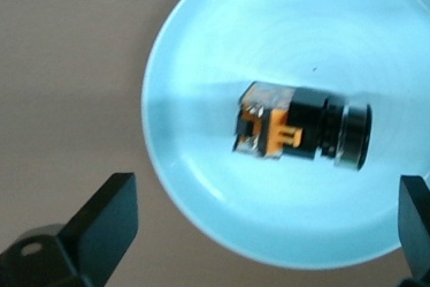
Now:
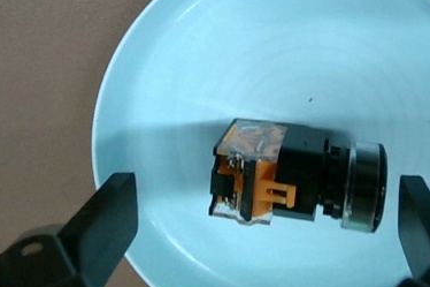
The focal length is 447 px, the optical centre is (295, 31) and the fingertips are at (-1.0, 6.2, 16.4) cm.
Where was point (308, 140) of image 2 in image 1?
[312, 98]
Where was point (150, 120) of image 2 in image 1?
[187, 80]
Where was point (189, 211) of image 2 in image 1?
[214, 152]
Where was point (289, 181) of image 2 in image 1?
[296, 125]
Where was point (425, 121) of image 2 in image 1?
[406, 90]
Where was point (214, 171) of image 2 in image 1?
[238, 116]
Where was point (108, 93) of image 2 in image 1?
[157, 56]
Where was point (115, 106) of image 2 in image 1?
[161, 67]
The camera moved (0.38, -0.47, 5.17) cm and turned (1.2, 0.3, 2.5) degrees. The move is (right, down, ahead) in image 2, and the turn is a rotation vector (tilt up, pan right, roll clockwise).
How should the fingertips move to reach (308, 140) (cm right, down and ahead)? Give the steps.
Same point in image 1: (312, 98)
Lens distortion: small
Without the rotation = (312, 98) rotated by (-1.2, -0.3, -2.5) degrees = (313, 107)
Parallax in y = 107 - 140 = -33 px
Pixels from centre = 107 - 31 = 76 px
Depth = (focal length * move down - pixels from centre * move ahead) / parallax = (447 * (-0.47) - 76 * 5.17) / (-33) = (-210.09 - 392.92) / (-33) = -603.01 / (-33) = 18.3 cm
Right of the camera = (x - centre x) * depth / focal length = (308 - 295) * 18.3 / 447 = 0.5 cm
Down from the camera = (y - centre y) * depth / focal length = (140 - 31) * 18.3 / 447 = 4.5 cm
Offset = (right, down, depth) - fingertips = (0.5, 4.5, 18.3) - (-1.0, 6.2, 16.4) = (1.5, -1.7, 1.9) cm
Between the fingers? no
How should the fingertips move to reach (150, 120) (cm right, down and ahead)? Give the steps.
Same point in image 1: (187, 80)
Lens distortion: small
Without the rotation = (187, 80) rotated by (-1.2, -0.3, -2.5) degrees = (187, 94)
Parallax in x = 187 - 150 = 37 px
Pixels from centre = 187 - 295 = -108 px
Depth = (focal length * move right - pixels from centre * move ahead) / parallax = (447 * 0.38 - (-108) * 5.17) / 37 = (169.86 - (-558.36)) / 37 = 728.22 / 37 = 19.7 cm
Right of the camera = (x - centre x) * depth / focal length = (150 - 295) * 19.7 / 447 = -6.4 cm
Down from the camera = (y - centre y) * depth / focal length = (120 - 31) * 19.7 / 447 = 3.9 cm
Offset = (right, down, depth) - fingertips = (-6.4, 3.9, 19.7) - (-1.0, 6.2, 16.4) = (-5.4, -2.3, 3.3) cm
Between the fingers? no
